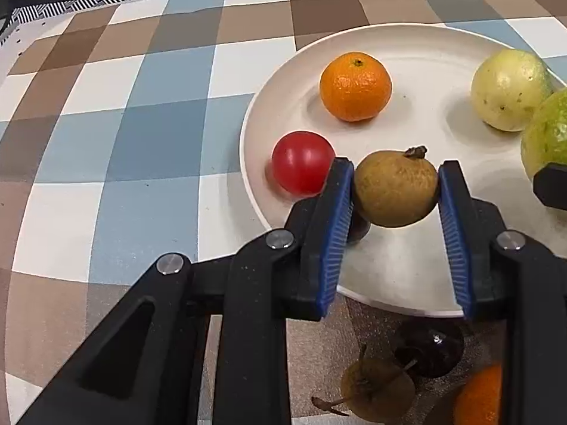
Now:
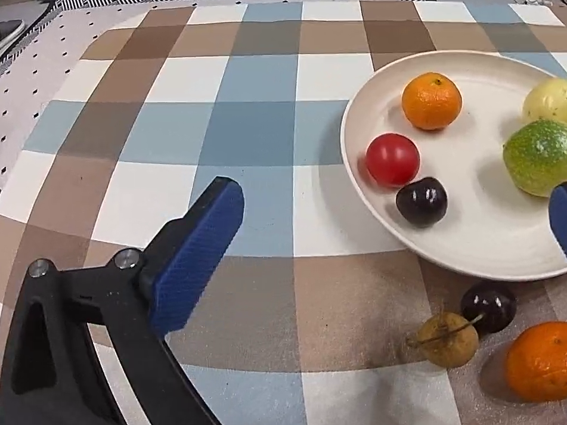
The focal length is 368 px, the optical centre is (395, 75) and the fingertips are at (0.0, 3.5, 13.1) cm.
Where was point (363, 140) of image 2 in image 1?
[271, 140]
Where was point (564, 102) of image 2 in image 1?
[520, 78]
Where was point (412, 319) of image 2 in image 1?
[336, 367]
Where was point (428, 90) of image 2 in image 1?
[347, 74]
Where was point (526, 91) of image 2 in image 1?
[476, 66]
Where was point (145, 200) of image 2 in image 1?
[56, 225]
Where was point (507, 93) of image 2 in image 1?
[454, 70]
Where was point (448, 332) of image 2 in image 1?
[372, 386]
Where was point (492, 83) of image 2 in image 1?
[436, 59]
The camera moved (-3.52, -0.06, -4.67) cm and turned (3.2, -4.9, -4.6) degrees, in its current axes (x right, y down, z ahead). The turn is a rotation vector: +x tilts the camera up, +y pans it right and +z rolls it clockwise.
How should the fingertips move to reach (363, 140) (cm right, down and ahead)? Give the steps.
Same point in image 1: (271, 140)
Lens distortion: too large to triangulate
Depth ~ 26.6 cm
Right of the camera = (x - centre x) * depth / focal length = (363 - 395) * 26.6 / 368 = -2.3 cm
Down from the camera = (y - centre y) * depth / focal length = (140 - 75) * 26.6 / 368 = 4.7 cm
From the fingertips = (right, down, depth) - fingertips = (-2.3, 4.7, 26.6) - (0.0, 3.5, 13.1) = (-2.3, 1.2, 13.5) cm
Between the fingers? no
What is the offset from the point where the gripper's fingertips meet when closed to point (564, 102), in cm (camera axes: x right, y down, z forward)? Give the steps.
Same point in image 1: (520, 78)
Lens distortion: too large to triangulate
Depth ~ 26.0 cm
Right of the camera ~ 12.9 cm
Down from the camera ~ 2.1 cm
From the fingertips = (right, down, depth) - fingertips = (12.9, 2.1, 26.0) - (0.0, 3.5, 13.1) = (12.9, -1.4, 12.9) cm
Between the fingers? no
